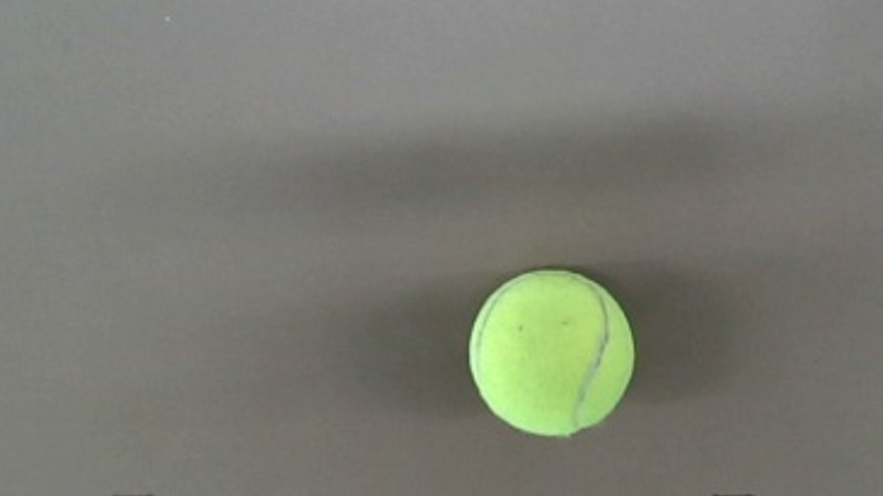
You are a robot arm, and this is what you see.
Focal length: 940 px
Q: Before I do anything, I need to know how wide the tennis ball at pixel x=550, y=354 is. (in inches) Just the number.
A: 2.5
